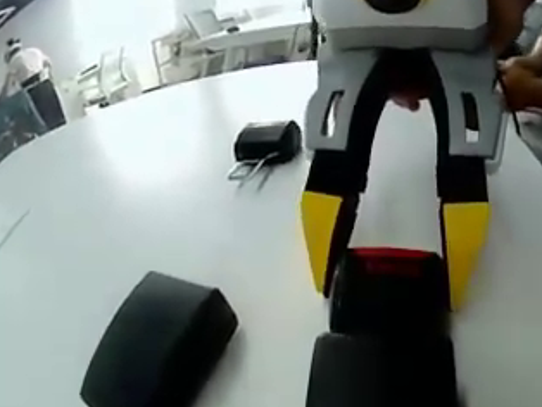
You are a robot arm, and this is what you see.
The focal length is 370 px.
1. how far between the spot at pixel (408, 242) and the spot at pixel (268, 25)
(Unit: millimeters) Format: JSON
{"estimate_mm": 1906}
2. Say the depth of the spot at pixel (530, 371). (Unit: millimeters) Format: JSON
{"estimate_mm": 112}
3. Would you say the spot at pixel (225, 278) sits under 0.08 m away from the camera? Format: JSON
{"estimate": false}
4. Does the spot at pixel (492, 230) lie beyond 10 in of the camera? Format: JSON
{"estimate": false}
